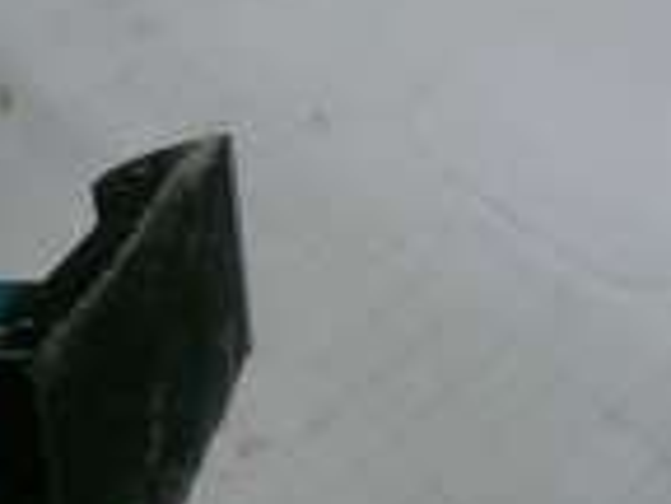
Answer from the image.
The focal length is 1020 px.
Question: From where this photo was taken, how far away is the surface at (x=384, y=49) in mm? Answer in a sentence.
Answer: I'd estimate 424 mm.

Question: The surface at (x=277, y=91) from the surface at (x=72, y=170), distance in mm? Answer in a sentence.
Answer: The distance is about 85 mm.

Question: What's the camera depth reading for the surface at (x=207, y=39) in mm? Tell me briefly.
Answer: Looks like 460 mm.

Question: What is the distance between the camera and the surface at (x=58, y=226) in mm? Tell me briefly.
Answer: 395 mm from the camera.

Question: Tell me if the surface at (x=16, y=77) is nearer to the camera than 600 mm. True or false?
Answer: true

